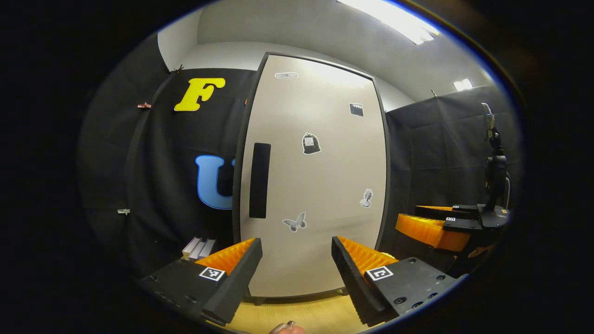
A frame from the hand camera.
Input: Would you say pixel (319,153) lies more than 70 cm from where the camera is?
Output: no
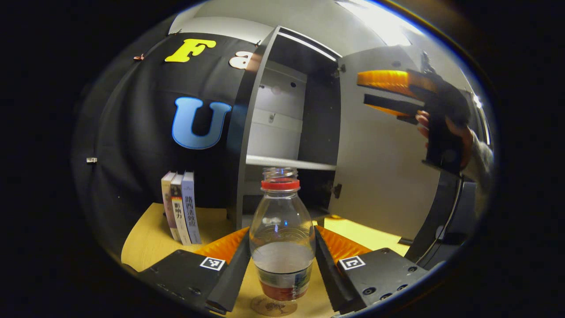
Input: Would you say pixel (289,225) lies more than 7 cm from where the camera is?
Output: yes
